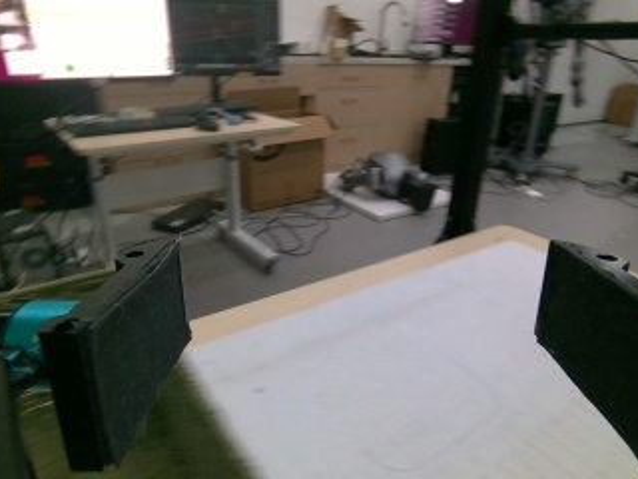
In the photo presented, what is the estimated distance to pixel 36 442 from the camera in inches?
13.18

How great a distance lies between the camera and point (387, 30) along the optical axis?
3.382 meters

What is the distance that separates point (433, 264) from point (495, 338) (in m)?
0.181

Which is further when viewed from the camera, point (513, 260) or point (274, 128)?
point (274, 128)

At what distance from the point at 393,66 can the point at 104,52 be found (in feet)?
6.248

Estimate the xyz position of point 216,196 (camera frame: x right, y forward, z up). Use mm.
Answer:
(-591, 2495, 247)

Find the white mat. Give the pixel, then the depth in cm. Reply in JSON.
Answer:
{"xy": [413, 398], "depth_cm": 40.0}

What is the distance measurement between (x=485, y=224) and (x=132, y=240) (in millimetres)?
1907

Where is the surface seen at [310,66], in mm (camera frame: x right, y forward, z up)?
(-57, 2769, 1105)

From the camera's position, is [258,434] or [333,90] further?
[333,90]

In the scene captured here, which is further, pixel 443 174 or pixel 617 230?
pixel 443 174

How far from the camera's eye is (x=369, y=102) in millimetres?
3113

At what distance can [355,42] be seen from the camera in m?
3.288

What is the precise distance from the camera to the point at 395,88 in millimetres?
3198

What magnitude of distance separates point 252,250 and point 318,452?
167.3 cm

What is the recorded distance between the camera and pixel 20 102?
2.293m

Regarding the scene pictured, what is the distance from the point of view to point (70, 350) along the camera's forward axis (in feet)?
0.201

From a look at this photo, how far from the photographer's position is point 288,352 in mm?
454
